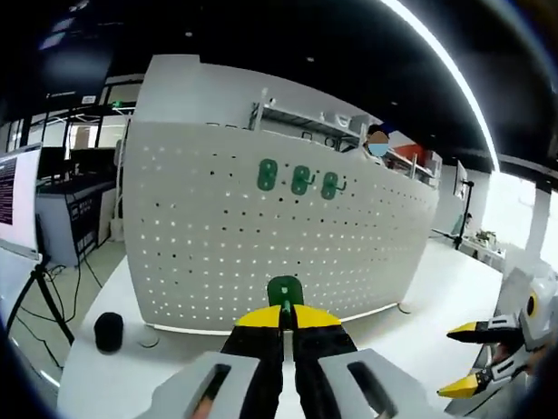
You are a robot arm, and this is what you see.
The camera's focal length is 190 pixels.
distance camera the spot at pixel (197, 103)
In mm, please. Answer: ~2215 mm.
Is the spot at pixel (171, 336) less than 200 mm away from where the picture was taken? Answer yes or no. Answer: No.
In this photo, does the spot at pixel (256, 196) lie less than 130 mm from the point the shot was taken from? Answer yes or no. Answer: No.
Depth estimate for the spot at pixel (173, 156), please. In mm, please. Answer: ~227 mm.
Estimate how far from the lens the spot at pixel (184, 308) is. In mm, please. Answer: ~283 mm.
